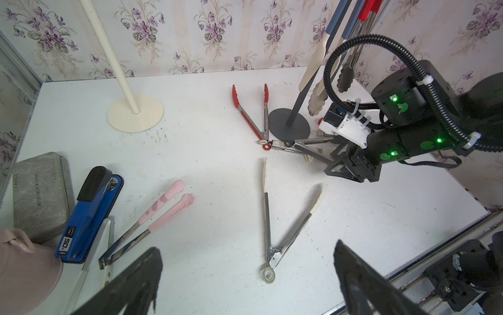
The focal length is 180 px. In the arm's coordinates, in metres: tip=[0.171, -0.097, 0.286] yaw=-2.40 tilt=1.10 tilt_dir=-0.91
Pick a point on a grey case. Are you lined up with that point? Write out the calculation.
Grey case: at (44, 201)
Spot straight below the gripper: (225, 281)
Offset right in the picture ≈ -0.326 m
Offset up in the picture ≈ 0.105 m
Picture right, in the arm's axes = (cos(yaw), sin(yaw)) = (cos(-2.40), sin(-2.40)) = (-0.737, -0.675)
Picture up, in the arm's axes = (-sin(yaw), cos(yaw)) = (0.675, -0.737)
Move = offset right × picture right + offset up × picture up = -0.326 × (-0.737, -0.675) + 0.105 × (0.675, -0.737) = (0.311, 0.143) m
Target = tip + move = (0.171, -0.097) + (0.311, 0.143) = (0.482, 0.046) m
Length of the move = √(0.311² + 0.143²) = 0.342 m
Lined up (within 0.02 m)? 0.342 ≥ 0.02, so no
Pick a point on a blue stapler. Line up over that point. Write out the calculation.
Blue stapler: at (102, 186)
Spot straight below the gripper: (225, 281)
Offset right in the picture ≈ -0.242 m
Offset up in the picture ≈ 0.135 m
Picture right, in the arm's axes = (cos(yaw), sin(yaw)) = (cos(-2.40), sin(-2.40)) = (-0.737, -0.675)
Picture up, in the arm's axes = (-sin(yaw), cos(yaw)) = (0.675, -0.737)
Move = offset right × picture right + offset up × picture up = -0.242 × (-0.737, -0.675) + 0.135 × (0.675, -0.737) = (0.269, 0.064) m
Target = tip + move = (0.171, -0.097) + (0.269, 0.064) = (0.440, -0.033) m
Length of the move = √(0.269² + 0.064²) = 0.277 m
Lined up to begin with (within 0.02 m)? 0.277 ≥ 0.02, so no
